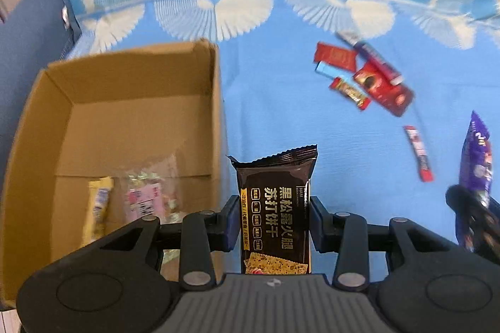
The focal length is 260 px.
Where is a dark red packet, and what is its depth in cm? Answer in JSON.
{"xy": [383, 87], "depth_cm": 43.4}
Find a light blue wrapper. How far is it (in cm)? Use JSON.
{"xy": [326, 69], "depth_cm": 44.1}
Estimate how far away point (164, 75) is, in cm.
32.7
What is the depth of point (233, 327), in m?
0.044
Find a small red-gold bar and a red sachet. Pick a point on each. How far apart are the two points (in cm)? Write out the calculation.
Small red-gold bar: pixel (349, 92), depth ≈ 41.9 cm
Red sachet: pixel (336, 55), depth ≈ 45.8 cm
Offset in the image plane ≈ 7.8 cm
Depth offset = 45.8 - 41.9 = 3.9 cm
Distance = √(offset in the image plane² + depth offset²) = √(7.8² + 3.9²) = 8.7 cm
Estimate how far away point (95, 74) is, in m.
0.303
